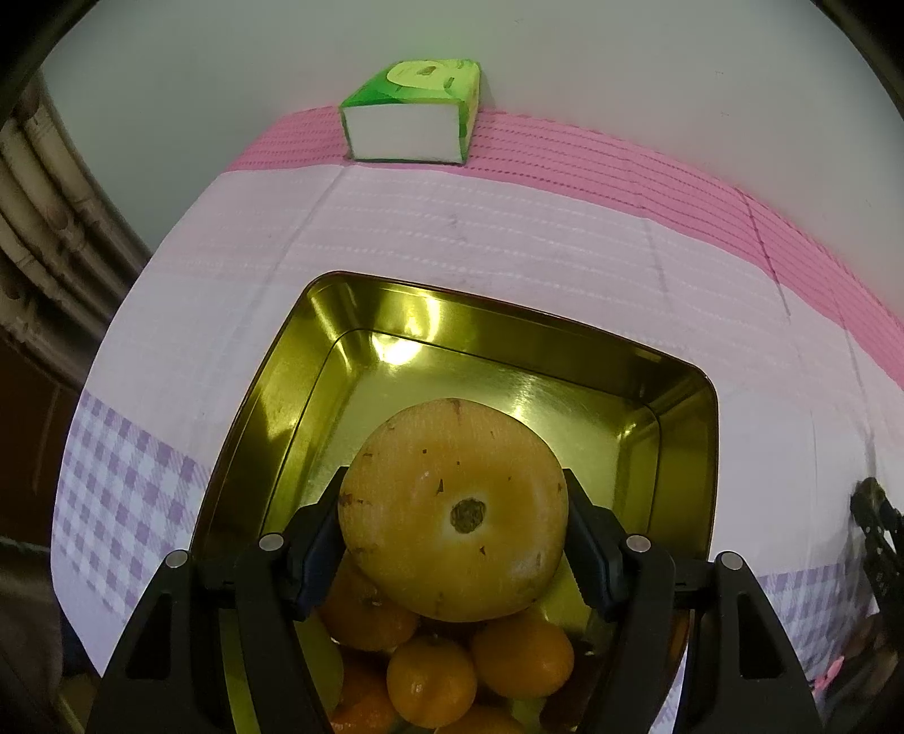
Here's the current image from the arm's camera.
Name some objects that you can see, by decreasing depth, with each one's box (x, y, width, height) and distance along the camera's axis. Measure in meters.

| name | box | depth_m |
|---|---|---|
| green and white box | [340, 59, 140, 105] | 0.194 |
| gold metal tray | [192, 273, 526, 360] | 0.156 |

